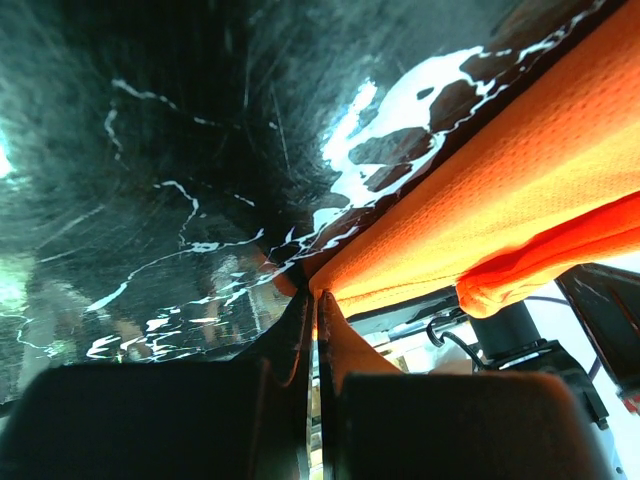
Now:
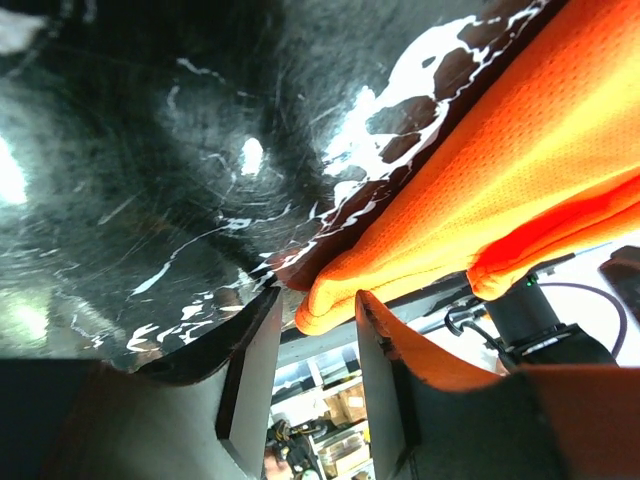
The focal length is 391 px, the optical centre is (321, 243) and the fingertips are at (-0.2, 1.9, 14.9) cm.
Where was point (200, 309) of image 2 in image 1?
[166, 322]
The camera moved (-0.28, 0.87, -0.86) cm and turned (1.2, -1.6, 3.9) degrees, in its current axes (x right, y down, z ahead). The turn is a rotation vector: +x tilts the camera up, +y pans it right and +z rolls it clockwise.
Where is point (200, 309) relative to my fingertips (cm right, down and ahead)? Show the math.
Same point in image 1: (166, 322)
Lens distortion: small
Without the rotation = (166, 322) rotated by (-1.2, 1.6, -3.9) degrees = (184, 340)
Disparity in y = 340 − 309 = 31 px
Pixels from centre = 340 − 243 = 97 px
Depth = (focal length × move down − pixels from centre × move ahead) ÷ disparity = (391 × 0.87 − 97 × (-0.86)) ÷ 31 = (340.17 − (-83.42)) ÷ 31 = 423.59 ÷ 31 = 13.7 cm
Right of the camera = (x − centre x) × depth ÷ focal length = (200 − 321) × 13.7 ÷ 391 = -4.2 cm
Down from the camera = (y − centre y) × depth ÷ focal length = (309 − 243) × 13.7 ÷ 391 = 2.3 cm
Offset = (right, down, depth) − fingertips = (-4.2, 2.3, 13.7) − (-0.2, 1.9, 14.9) = (-4.0, 0.4, -1.2) cm
If I closed now, would that point be between the fingertips? maybe
